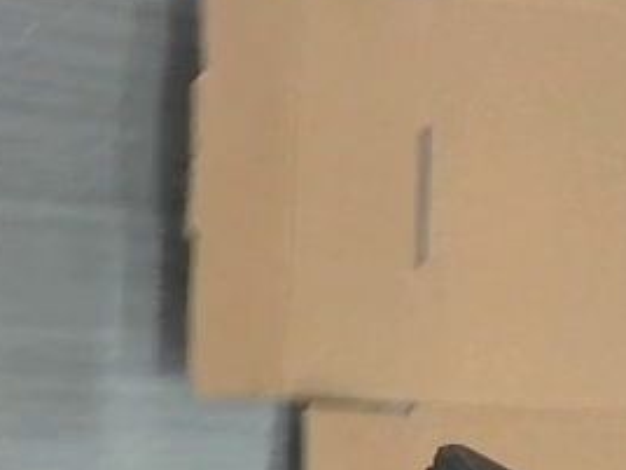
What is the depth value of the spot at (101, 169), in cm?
35.8

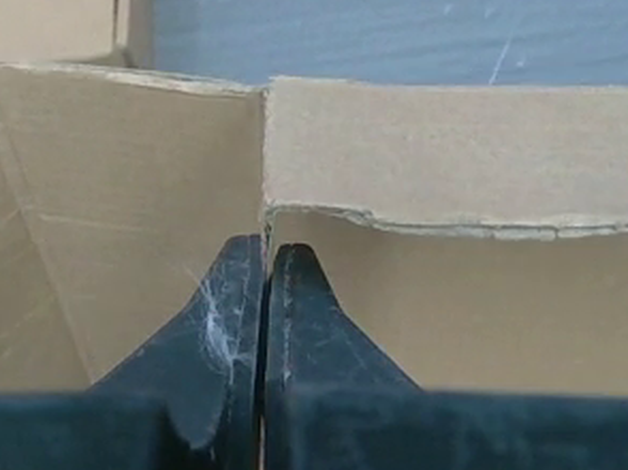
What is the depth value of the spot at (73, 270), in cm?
20.2

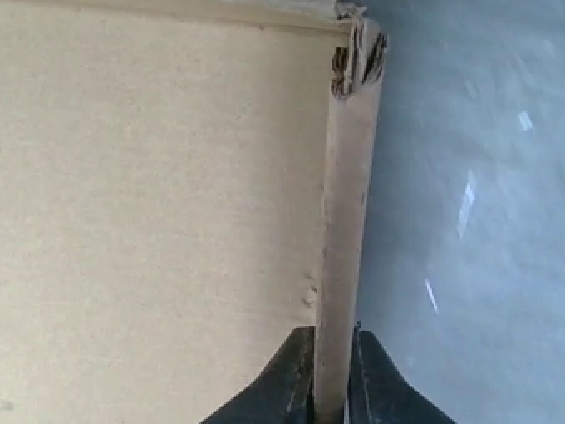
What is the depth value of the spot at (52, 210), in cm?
17.1

